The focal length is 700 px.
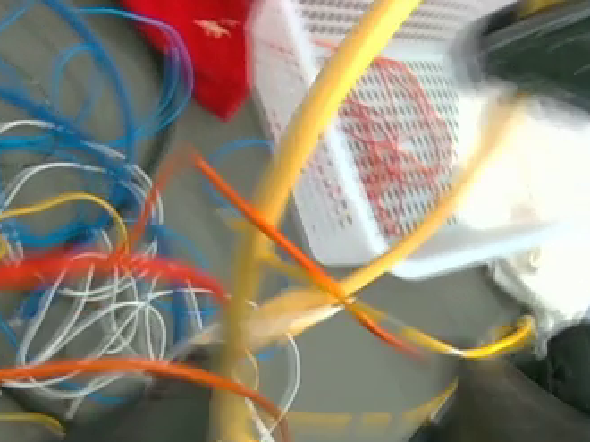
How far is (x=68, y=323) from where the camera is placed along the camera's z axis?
0.41m

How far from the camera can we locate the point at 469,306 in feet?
2.12

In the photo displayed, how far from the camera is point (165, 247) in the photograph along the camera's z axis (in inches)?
18.38

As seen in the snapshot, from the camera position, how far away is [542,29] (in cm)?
19.8

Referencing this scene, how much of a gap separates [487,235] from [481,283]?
0.09m

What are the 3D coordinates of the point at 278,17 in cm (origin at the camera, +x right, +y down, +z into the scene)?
(-1.1, -13.9, 48.9)

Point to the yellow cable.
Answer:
(329, 106)

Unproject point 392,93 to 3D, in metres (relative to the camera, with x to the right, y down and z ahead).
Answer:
(0.092, -0.119, 0.667)

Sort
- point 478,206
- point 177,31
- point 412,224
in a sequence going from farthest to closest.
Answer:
1. point 478,206
2. point 412,224
3. point 177,31

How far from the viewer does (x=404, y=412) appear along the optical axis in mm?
550

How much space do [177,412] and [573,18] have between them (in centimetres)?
15.3

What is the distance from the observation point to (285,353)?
0.50 metres

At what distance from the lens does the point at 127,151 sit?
18.24 inches

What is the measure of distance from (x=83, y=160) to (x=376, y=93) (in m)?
0.30

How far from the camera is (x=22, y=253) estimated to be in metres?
0.40

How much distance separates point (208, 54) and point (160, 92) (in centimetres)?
4.4

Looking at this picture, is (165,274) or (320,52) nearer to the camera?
(165,274)

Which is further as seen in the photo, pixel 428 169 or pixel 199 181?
pixel 428 169
